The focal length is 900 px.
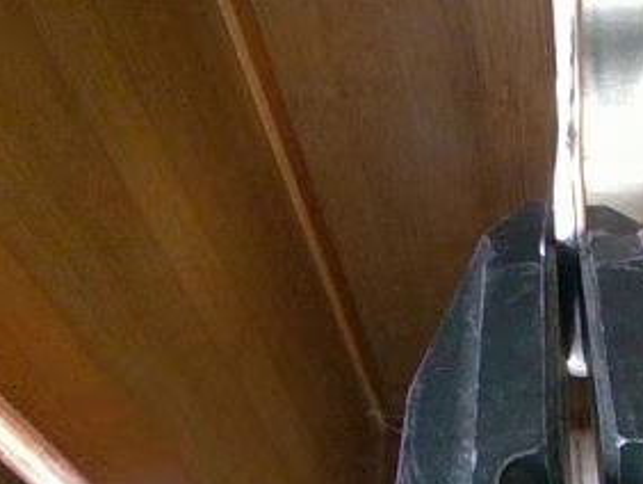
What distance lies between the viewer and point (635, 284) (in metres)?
0.089

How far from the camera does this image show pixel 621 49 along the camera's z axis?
0.364 ft

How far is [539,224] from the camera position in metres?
0.106

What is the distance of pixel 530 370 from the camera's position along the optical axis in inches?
3.16

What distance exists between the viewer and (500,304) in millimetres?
90

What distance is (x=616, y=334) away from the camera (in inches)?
3.23

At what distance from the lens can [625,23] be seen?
0.107 metres
